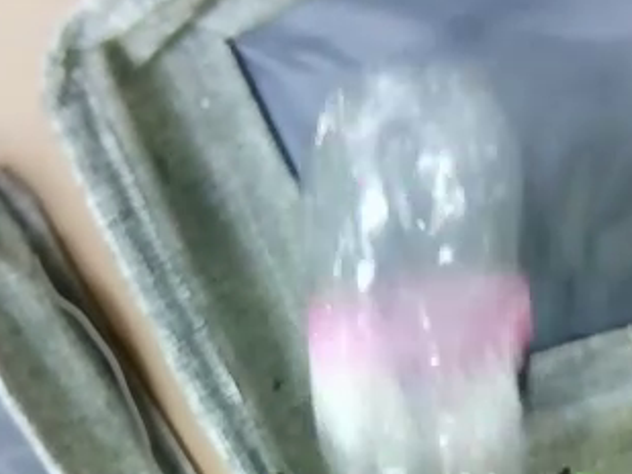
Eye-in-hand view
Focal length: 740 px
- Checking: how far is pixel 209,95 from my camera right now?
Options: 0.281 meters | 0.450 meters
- 0.281 meters
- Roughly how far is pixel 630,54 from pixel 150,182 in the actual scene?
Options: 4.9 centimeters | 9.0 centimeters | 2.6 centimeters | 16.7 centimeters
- 16.7 centimeters
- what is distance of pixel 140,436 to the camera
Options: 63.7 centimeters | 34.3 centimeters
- 34.3 centimeters
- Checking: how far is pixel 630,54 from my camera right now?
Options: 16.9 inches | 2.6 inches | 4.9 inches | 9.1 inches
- 9.1 inches
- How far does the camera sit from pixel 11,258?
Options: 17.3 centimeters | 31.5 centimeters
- 31.5 centimeters
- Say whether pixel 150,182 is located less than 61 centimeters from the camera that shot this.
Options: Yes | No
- Yes
